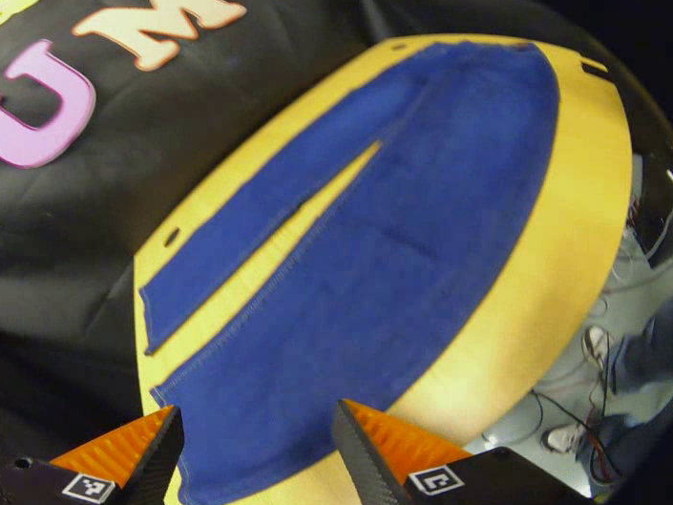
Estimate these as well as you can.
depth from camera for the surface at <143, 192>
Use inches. 22.6 inches
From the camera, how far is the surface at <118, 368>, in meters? 0.616 meters
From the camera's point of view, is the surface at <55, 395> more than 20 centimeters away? yes
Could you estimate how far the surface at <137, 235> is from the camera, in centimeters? 60.1 centimeters
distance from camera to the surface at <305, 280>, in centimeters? 28.1 centimeters
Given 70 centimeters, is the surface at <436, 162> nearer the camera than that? yes
